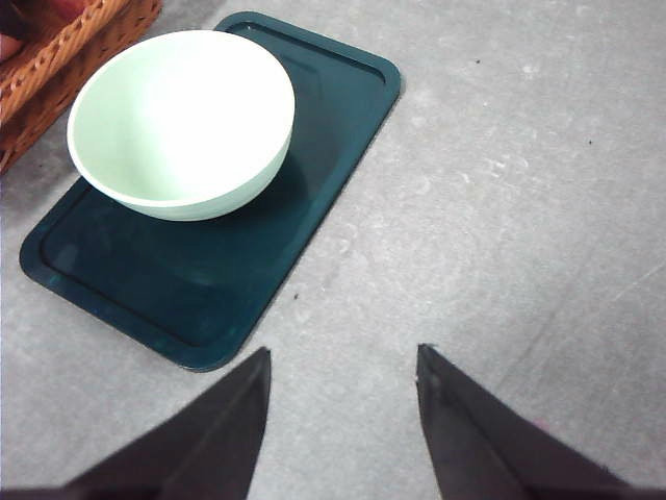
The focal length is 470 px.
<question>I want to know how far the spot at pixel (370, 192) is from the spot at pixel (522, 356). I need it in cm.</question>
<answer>About 14.3 centimeters.</answer>
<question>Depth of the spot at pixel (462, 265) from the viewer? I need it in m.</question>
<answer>About 0.302 meters.</answer>
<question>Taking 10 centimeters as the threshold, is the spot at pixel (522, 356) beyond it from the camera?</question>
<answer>yes</answer>
